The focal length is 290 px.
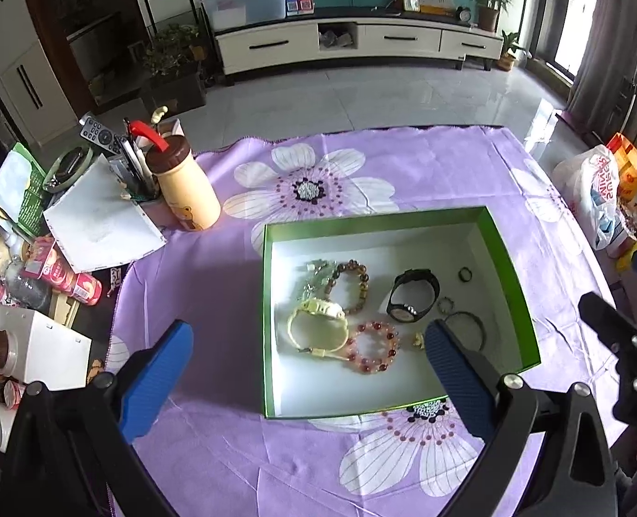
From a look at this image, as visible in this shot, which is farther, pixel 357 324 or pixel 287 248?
pixel 287 248

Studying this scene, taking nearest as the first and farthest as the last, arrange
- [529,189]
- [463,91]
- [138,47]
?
[529,189]
[463,91]
[138,47]

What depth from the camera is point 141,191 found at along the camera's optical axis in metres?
0.367

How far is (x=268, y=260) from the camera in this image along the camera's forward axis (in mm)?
308

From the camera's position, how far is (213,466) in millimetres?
242

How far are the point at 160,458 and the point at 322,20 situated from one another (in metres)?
1.898

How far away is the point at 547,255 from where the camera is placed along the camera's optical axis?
1.142 ft

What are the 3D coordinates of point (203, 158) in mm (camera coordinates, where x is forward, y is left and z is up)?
(485, 218, 188)

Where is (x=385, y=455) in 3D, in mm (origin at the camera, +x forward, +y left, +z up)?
(247, -73, -212)

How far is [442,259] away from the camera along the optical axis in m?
0.357

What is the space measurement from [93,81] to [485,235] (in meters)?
3.195

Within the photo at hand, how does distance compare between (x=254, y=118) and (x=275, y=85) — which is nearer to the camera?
(x=254, y=118)

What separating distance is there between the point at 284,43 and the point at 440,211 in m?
1.605

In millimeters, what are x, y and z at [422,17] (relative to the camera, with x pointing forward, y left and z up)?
(1244, -692, 1521)

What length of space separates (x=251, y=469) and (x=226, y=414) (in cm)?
7.2

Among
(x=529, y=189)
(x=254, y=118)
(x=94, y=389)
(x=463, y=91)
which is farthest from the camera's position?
(x=463, y=91)

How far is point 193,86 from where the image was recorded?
4.212 feet

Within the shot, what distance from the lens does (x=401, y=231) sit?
1.122ft

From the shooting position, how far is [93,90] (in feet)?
5.606

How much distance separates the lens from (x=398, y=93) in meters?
1.384

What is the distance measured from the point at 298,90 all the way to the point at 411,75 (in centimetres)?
77.0

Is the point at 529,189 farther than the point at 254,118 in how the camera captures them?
No

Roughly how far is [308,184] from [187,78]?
137.3 centimetres
